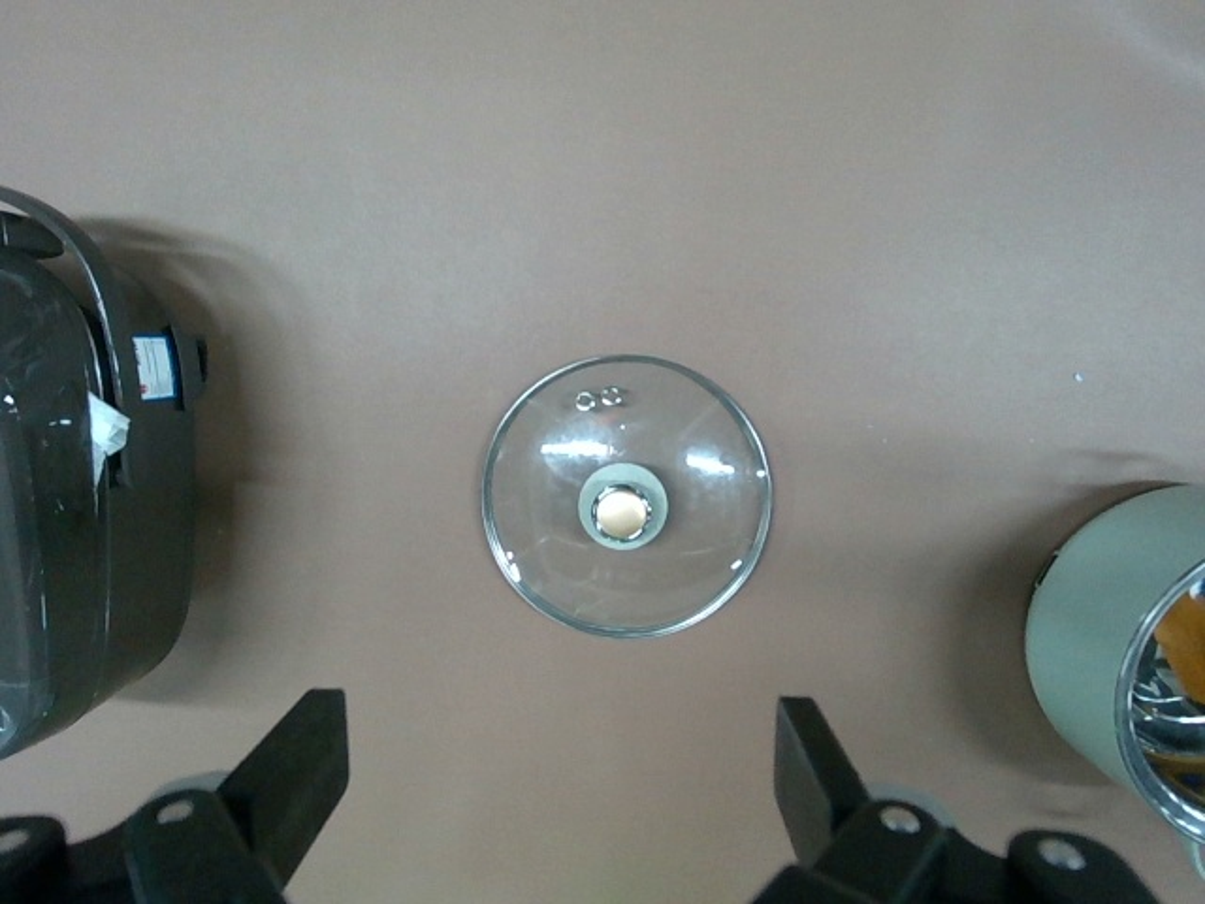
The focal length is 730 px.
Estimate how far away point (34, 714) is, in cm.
46.9
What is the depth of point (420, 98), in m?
0.57
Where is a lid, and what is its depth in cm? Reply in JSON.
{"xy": [626, 494], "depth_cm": 55.2}
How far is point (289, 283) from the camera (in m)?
0.60
